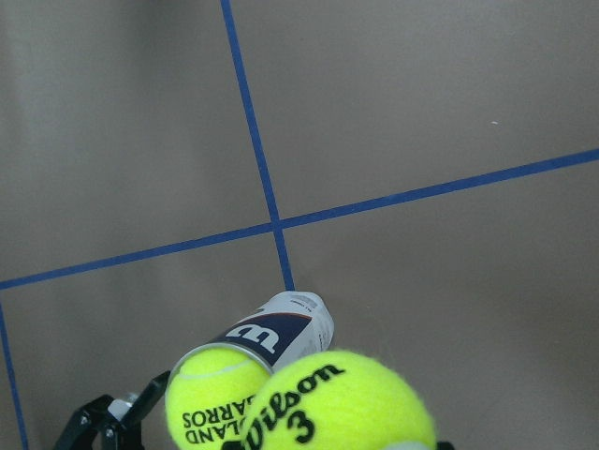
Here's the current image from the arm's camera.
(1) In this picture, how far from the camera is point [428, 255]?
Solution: Roughly 43.3 cm.
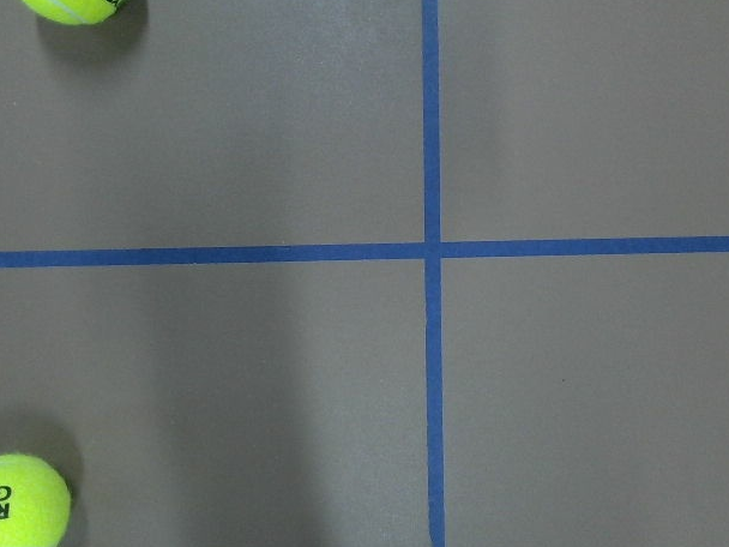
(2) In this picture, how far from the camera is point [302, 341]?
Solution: Roughly 34.9 cm.
